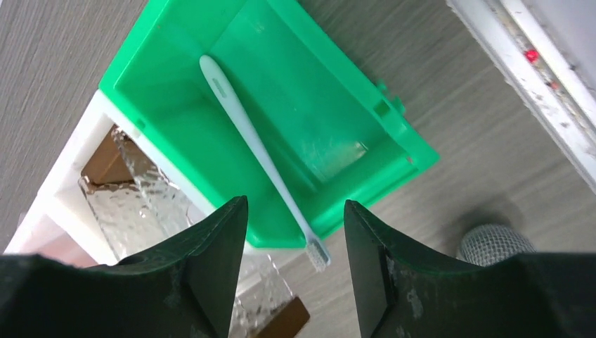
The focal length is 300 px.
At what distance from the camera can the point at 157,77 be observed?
0.666ft

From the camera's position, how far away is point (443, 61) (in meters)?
0.20

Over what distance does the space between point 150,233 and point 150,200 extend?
0.205 feet

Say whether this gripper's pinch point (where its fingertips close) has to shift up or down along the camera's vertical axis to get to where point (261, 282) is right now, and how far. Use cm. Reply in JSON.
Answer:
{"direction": "down", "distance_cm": 5.9}

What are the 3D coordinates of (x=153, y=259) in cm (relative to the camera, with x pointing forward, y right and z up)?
(7.4, -3.6, -2.2)

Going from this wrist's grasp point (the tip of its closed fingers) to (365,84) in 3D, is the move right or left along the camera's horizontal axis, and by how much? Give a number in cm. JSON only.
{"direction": "right", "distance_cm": 3.5}

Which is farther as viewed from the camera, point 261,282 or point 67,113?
point 67,113

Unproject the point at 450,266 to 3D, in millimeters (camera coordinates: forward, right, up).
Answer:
(67, 33, -21)

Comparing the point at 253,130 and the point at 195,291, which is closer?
the point at 195,291

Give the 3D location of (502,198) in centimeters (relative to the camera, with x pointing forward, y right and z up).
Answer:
(22.4, 15.0, -2.1)

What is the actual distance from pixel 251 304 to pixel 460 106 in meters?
0.19

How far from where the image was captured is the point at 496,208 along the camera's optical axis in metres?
0.23

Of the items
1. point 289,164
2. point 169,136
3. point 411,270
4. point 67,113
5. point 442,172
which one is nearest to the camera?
point 411,270

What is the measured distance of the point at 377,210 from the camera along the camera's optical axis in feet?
0.83

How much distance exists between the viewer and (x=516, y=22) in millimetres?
210

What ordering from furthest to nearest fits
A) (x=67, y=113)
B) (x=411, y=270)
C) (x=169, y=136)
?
(x=67, y=113)
(x=169, y=136)
(x=411, y=270)

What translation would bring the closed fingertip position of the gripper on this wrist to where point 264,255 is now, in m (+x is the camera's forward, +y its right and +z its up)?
(0.066, -0.022, -0.044)

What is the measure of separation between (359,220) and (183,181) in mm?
129

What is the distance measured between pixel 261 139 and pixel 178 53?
0.09m

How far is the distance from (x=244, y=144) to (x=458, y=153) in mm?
166

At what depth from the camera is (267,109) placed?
245 mm

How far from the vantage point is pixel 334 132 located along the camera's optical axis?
0.779 feet

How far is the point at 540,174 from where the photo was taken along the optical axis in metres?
0.21

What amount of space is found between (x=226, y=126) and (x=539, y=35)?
23.9cm

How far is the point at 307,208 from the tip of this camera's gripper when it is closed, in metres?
0.10

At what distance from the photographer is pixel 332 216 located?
217 millimetres

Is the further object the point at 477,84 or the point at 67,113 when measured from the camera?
the point at 67,113
